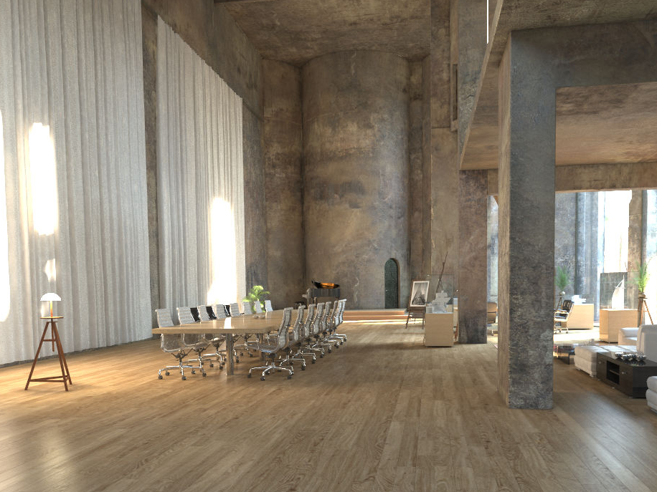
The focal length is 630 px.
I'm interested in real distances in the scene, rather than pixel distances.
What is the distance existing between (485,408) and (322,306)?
5817 mm

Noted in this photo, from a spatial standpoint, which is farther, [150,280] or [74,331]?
[150,280]

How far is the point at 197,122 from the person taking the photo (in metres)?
20.4

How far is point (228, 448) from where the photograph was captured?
494cm

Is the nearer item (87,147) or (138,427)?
(138,427)

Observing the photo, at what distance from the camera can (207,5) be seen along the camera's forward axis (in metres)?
22.5

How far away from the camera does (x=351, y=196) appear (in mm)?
28260

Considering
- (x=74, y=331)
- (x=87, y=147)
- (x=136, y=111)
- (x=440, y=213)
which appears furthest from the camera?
(x=440, y=213)

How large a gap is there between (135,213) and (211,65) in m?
8.64

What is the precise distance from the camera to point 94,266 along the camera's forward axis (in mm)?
13733

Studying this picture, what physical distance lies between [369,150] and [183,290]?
1274 cm

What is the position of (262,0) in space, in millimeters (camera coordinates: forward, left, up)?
(22982, 2248, 8327)

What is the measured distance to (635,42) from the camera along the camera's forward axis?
6.51 metres

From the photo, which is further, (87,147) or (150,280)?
(150,280)

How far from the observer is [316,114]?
2929 centimetres

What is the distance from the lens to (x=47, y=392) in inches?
313

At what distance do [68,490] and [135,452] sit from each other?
3.14 feet

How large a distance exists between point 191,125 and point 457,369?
13193 millimetres

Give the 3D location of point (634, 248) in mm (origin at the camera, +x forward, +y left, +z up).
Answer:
(17687, -8504, -73)

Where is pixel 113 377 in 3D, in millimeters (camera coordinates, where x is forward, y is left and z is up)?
(9351, 3249, -1974)

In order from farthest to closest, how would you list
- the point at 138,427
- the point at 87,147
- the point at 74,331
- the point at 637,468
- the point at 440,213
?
the point at 440,213 → the point at 87,147 → the point at 74,331 → the point at 138,427 → the point at 637,468

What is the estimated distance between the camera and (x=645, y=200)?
973 inches

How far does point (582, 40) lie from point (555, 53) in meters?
0.27
